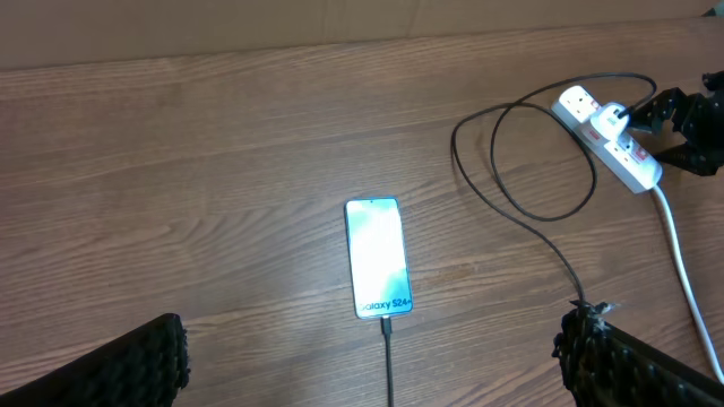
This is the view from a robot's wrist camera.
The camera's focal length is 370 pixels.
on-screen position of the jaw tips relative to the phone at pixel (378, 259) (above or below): below
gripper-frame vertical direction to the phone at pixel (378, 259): down
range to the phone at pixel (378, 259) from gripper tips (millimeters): 400
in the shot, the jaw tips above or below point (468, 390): above
